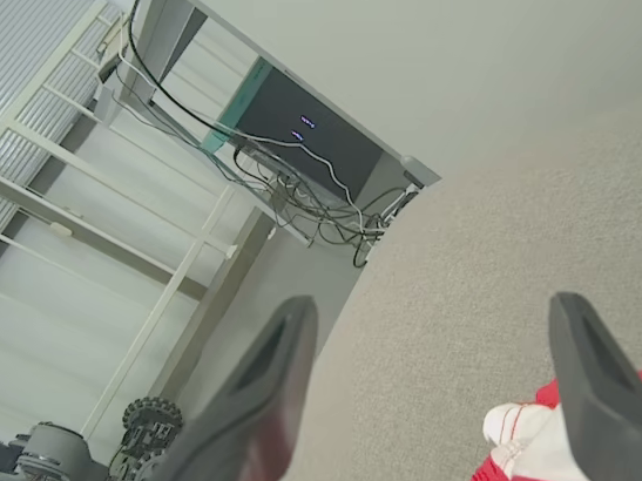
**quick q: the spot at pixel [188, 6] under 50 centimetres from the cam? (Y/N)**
N

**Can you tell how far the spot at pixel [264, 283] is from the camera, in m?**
2.233 metres

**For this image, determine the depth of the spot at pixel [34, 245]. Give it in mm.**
2230 millimetres

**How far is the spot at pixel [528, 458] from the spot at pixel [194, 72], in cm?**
241.5 centimetres

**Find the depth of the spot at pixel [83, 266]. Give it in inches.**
89.6 inches

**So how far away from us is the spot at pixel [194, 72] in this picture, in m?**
2.419 metres

